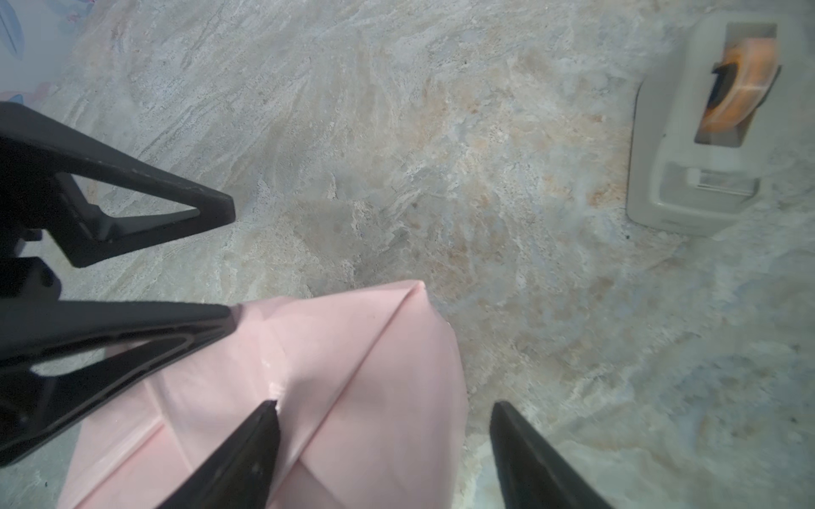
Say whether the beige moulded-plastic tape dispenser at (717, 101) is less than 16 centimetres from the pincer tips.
No
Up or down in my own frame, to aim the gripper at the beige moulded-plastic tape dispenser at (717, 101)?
Up
